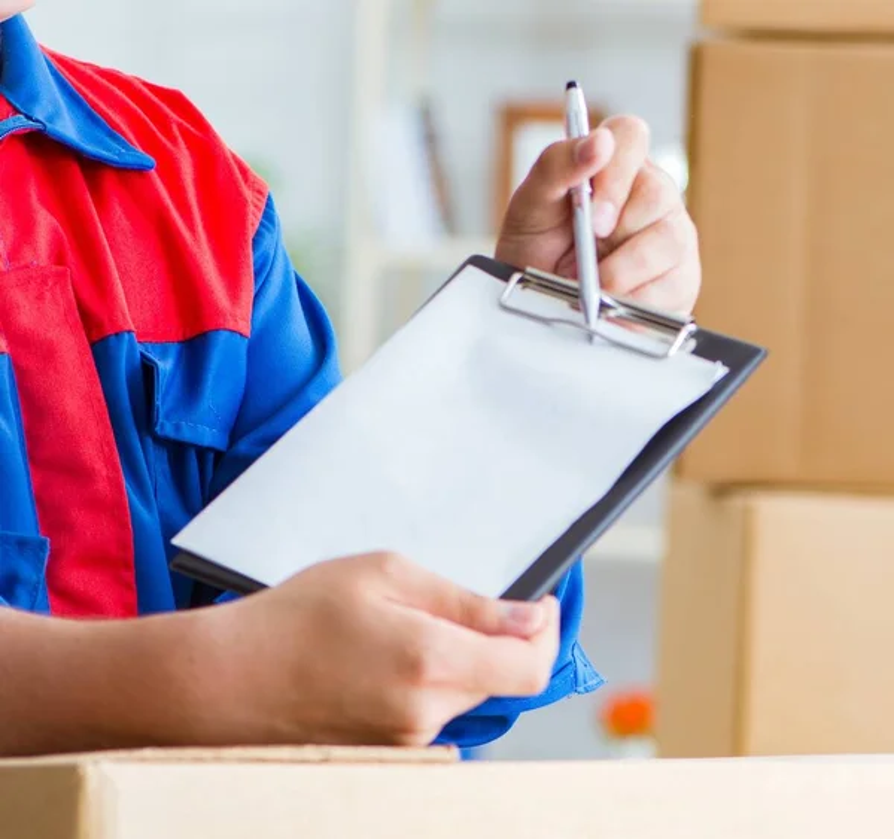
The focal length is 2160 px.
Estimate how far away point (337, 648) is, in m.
0.847
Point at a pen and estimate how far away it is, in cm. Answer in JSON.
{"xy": [583, 213], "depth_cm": 115.5}
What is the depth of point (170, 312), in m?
1.246
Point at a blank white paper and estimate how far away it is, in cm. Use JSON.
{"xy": [452, 446], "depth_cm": 100.6}
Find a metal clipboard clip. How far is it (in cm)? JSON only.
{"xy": [611, 315], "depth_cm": 106.8}
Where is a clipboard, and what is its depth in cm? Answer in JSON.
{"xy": [636, 476], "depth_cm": 97.1}
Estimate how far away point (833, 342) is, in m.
1.703
